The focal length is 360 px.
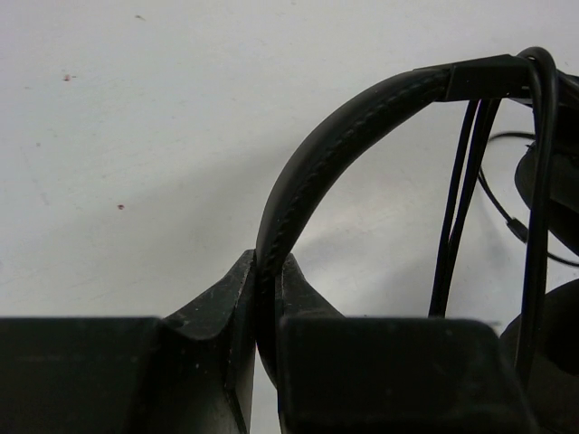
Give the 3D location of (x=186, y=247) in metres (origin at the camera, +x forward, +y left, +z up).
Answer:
(0.296, 0.080, -0.022)

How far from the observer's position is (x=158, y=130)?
319 mm

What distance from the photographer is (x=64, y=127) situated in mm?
321

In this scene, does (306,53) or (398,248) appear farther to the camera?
(306,53)

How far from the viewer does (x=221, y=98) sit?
0.324 meters

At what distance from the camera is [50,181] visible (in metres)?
0.311

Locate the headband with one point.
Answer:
[336,136]

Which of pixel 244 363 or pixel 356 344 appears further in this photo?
pixel 244 363

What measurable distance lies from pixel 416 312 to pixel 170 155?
246mm

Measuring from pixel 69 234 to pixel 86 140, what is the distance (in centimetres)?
8.6

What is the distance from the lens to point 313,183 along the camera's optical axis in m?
0.106

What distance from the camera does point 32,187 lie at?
0.310m

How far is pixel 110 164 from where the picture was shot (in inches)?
12.32

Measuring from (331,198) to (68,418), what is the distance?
282 millimetres

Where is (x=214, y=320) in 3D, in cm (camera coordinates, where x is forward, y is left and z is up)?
(7.7, 1.5, -2.2)

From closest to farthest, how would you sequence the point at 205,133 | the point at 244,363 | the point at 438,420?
the point at 438,420 < the point at 244,363 < the point at 205,133

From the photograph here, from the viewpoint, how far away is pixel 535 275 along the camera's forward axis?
0.117m

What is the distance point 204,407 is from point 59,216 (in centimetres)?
30.6
